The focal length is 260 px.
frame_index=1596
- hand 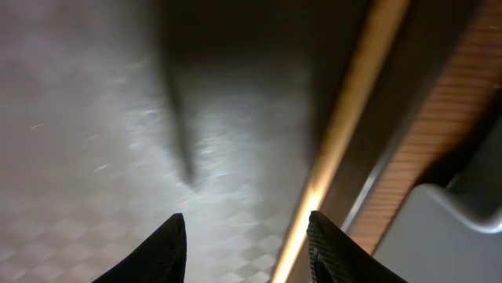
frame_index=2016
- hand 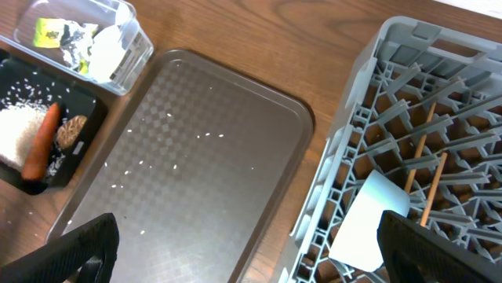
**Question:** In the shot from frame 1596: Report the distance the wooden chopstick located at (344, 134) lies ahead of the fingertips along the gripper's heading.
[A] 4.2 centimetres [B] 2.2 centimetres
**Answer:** [B] 2.2 centimetres

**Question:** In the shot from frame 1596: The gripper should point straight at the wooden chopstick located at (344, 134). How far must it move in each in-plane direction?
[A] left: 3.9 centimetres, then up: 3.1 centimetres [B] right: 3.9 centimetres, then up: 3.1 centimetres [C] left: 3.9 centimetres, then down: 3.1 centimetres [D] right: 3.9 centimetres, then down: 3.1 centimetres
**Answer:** [B] right: 3.9 centimetres, then up: 3.1 centimetres

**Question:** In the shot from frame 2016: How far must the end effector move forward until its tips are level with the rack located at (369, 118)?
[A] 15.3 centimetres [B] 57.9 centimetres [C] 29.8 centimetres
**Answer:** [C] 29.8 centimetres

